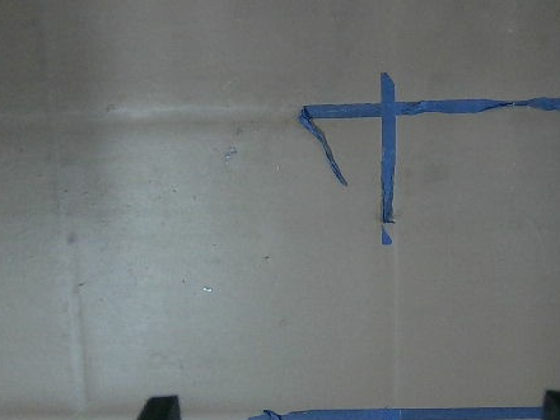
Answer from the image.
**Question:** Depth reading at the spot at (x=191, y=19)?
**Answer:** about 43.0 cm

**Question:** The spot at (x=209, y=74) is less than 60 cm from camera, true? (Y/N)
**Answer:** Y

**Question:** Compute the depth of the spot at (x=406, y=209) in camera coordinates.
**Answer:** about 44.1 cm

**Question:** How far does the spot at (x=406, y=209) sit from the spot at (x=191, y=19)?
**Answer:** about 21.1 cm

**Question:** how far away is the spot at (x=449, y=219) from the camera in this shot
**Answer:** about 43.9 cm

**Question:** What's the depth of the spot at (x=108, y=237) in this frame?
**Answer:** about 46.4 cm

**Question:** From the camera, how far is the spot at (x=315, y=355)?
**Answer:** about 46.8 cm

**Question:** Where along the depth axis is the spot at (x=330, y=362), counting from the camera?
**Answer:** about 46.8 cm

